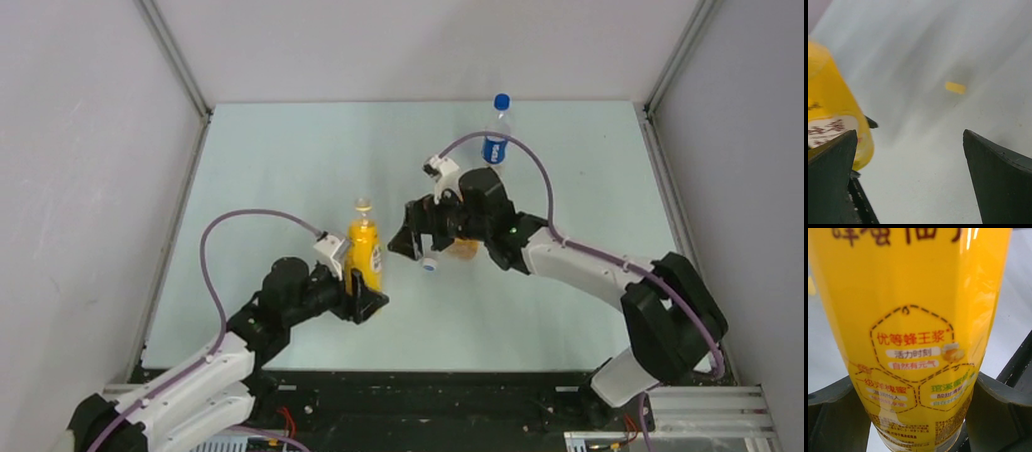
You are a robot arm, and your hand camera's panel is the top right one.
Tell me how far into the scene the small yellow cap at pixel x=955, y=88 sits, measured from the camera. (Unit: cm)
Close to 29.5 centimetres.

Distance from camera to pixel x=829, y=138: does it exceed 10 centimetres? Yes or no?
Yes

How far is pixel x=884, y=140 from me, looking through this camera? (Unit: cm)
34.0 centimetres from the camera.

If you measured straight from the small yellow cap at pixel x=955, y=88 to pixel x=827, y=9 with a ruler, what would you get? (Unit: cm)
roughly 46.5 centimetres

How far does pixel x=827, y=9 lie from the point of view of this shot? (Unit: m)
0.507 metres.

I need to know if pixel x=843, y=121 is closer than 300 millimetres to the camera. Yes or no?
Yes

